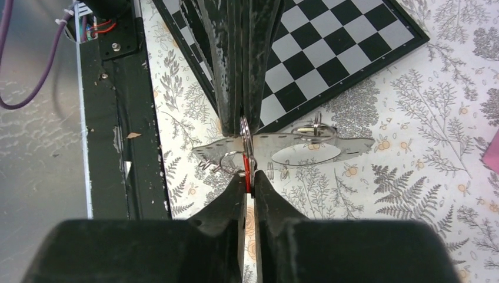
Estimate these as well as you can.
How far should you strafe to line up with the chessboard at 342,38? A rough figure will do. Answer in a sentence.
I need to move sideways to line up with the chessboard at 342,38, and the move is 0.13 metres to the right.
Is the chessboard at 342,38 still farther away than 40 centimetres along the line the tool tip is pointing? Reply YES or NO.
NO
